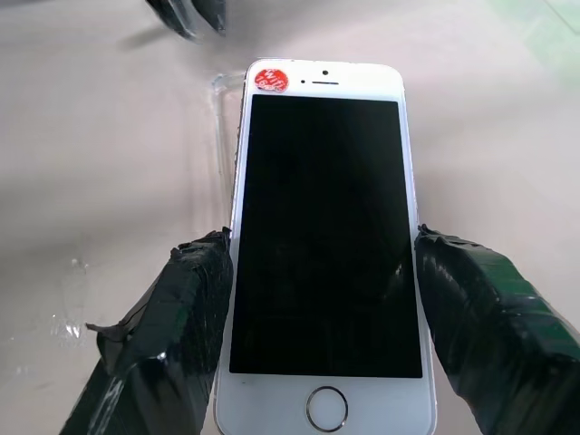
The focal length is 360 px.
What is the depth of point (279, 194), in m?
0.11
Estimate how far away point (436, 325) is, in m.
0.08
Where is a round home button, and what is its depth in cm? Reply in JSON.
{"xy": [327, 405], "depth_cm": 8.5}
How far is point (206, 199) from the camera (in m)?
0.17
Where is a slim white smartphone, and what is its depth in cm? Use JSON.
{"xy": [327, 349], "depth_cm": 9.0}
